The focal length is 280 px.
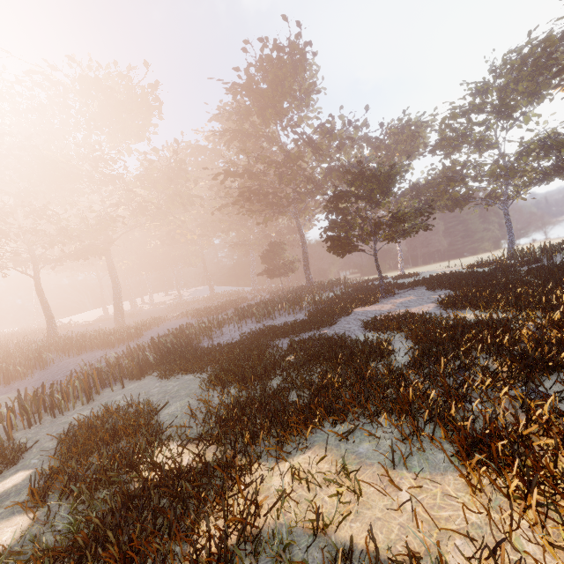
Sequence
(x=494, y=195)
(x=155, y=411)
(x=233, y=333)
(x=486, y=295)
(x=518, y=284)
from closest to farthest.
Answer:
(x=155, y=411), (x=486, y=295), (x=518, y=284), (x=233, y=333), (x=494, y=195)

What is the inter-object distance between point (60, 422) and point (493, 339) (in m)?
13.0

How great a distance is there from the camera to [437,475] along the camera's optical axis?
3.77 meters

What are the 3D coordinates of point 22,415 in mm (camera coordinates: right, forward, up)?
(-9714, 10555, -4997)

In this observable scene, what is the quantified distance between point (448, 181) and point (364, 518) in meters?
29.9

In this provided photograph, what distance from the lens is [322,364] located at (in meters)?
8.32

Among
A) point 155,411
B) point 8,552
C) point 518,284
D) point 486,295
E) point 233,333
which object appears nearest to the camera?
point 8,552

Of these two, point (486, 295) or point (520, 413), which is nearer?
point (520, 413)

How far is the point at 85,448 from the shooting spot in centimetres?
625

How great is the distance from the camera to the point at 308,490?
155 inches

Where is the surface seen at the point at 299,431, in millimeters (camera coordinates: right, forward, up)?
(318, 5223, -2766)

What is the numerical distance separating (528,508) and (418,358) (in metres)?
3.87

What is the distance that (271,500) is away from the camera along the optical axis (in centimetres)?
399

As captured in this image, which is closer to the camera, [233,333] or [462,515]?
[462,515]

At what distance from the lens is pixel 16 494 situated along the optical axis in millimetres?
5574

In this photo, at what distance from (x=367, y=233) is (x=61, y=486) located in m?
16.0

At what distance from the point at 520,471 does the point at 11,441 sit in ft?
40.7

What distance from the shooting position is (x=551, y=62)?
23.4 metres

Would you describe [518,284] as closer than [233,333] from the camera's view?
Yes

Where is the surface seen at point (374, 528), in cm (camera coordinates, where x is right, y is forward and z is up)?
(106, 325, -284)

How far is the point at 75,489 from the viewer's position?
186 inches

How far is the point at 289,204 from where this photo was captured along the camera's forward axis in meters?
31.0

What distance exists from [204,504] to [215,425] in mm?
2345
